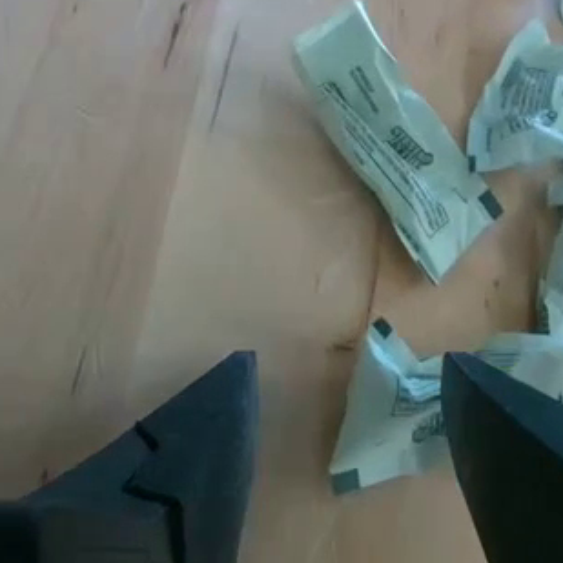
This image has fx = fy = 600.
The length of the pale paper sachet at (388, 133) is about 5.9 cm.
